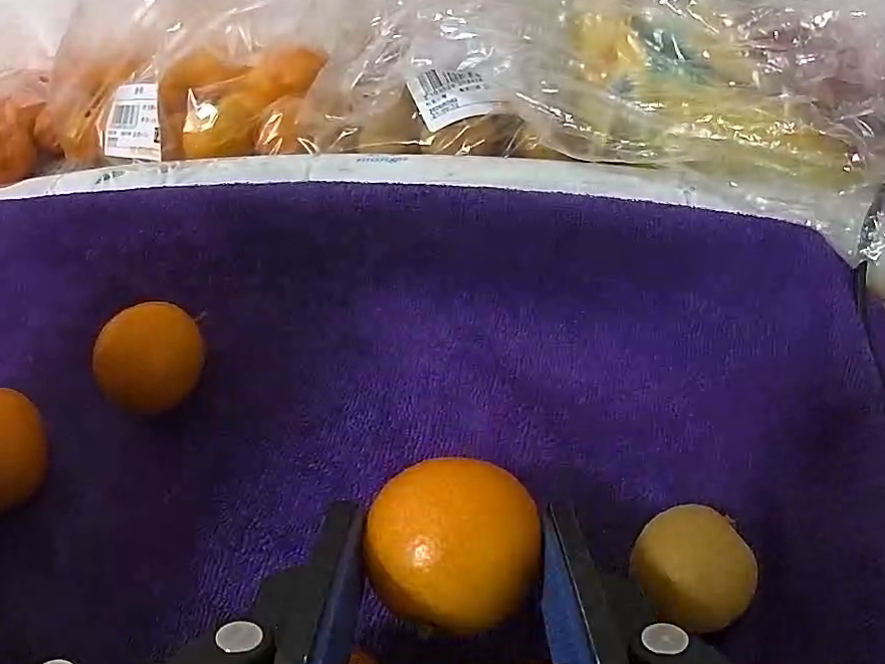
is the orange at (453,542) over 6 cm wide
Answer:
No
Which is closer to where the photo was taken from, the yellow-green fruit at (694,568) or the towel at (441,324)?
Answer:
The yellow-green fruit
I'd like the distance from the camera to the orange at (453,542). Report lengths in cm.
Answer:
10.2 cm
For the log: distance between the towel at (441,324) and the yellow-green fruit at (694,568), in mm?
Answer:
101 mm
